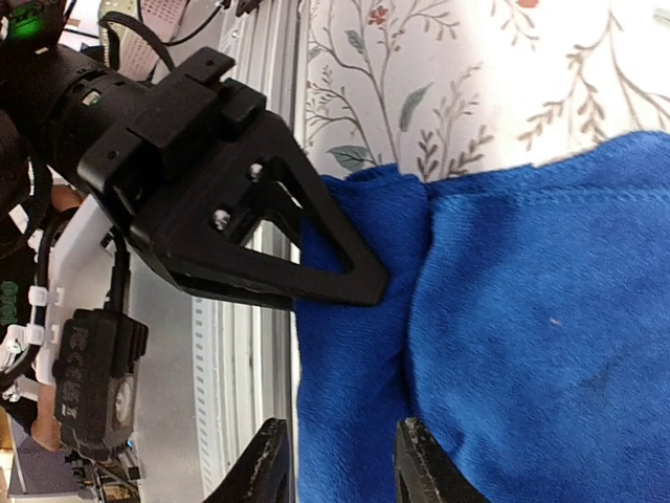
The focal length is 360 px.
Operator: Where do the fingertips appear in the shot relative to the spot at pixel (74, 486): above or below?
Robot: In the shot, the fingertips are above the spot at pixel (74, 486).
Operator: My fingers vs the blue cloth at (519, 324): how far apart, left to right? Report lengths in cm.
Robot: Around 6.1 cm to the right.
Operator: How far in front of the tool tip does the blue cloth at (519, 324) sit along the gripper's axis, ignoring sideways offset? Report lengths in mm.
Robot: Estimated 25 mm.
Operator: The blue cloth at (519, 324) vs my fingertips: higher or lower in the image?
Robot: In the image, the blue cloth at (519, 324) appears higher than the fingertips.
